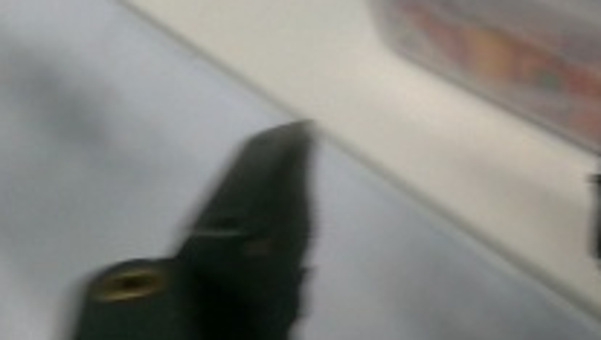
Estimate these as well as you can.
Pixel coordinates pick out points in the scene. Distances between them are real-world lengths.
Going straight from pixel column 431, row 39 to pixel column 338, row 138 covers 3.8 cm.
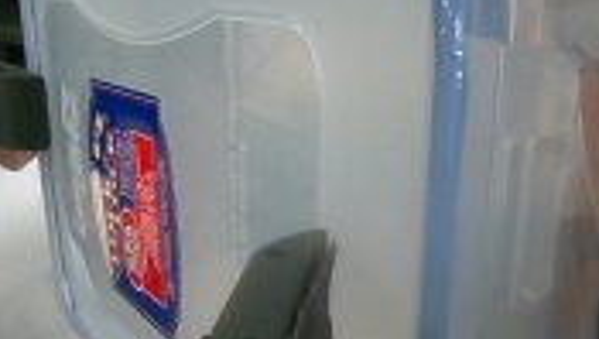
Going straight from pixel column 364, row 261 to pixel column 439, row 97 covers 2.4 cm.
